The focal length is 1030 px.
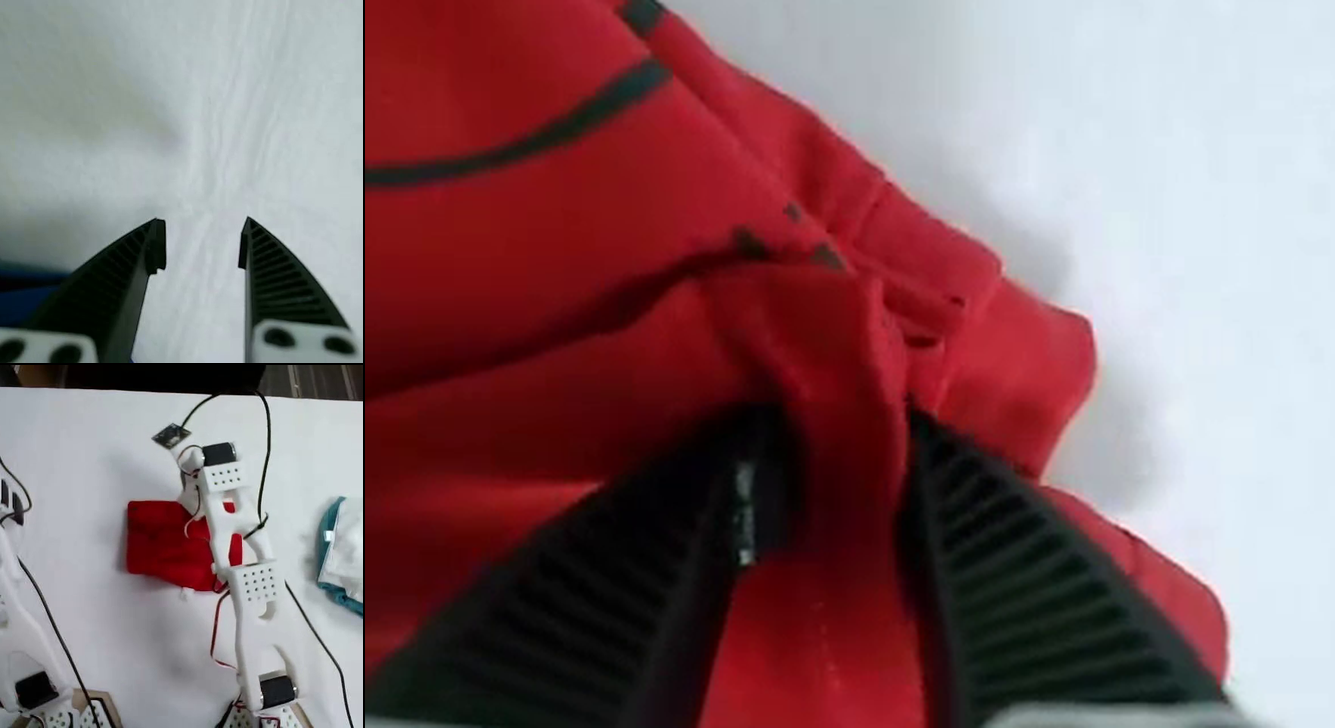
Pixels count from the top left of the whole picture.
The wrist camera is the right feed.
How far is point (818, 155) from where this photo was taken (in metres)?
0.131

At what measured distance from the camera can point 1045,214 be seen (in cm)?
13.8

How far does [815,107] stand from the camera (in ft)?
0.428

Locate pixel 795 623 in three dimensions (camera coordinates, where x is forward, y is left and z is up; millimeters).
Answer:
(149, 8, -37)

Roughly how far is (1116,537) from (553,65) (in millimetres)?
101

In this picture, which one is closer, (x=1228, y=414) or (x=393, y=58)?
(x=393, y=58)

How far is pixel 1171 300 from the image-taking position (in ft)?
0.470

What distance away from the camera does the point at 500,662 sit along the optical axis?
0.289 ft

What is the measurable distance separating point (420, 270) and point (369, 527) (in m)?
0.036

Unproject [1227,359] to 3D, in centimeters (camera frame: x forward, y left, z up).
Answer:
(14.7, -5.3, 0.1)

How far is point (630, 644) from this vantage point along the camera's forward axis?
92 mm

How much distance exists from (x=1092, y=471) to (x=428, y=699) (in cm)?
9.9

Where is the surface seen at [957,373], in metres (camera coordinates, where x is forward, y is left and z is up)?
(0.140, -0.015, -0.001)

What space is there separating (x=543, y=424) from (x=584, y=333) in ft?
0.043

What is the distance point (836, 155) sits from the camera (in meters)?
0.130

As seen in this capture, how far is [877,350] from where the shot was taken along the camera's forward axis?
5.14 inches

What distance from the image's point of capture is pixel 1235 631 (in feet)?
0.542
